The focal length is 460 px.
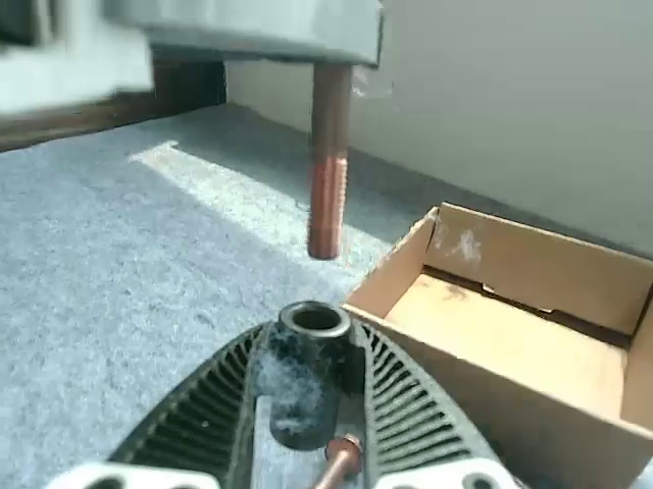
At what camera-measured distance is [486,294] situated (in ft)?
1.134

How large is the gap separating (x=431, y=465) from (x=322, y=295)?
26.3cm

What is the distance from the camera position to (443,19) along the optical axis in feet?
1.531

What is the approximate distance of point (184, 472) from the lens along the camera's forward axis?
0.076 m

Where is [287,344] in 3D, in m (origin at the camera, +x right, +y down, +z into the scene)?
(-0.012, 0.024, 0.109)

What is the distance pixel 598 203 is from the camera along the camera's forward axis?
0.428 m

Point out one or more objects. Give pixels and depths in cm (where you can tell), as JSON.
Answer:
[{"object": "bolt", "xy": [329, 173]}, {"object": "cardboard box", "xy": [531, 276], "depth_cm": 32.8}, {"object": "sleeve", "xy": [307, 378], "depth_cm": 11.0}]

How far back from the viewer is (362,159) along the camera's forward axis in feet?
1.889

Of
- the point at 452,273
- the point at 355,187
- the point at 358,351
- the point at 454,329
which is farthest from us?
the point at 355,187

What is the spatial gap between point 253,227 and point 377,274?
0.573 ft

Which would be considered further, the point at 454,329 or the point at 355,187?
the point at 355,187

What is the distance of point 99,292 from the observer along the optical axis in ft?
1.091

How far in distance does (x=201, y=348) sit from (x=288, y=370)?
19.7 cm

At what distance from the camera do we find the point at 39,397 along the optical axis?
0.827 feet

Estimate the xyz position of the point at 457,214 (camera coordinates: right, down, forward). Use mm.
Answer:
(91, -23, 348)

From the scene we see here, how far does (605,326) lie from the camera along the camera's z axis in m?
0.309

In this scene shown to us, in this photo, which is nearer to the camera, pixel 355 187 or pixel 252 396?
pixel 252 396

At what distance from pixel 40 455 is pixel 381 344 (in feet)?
0.672
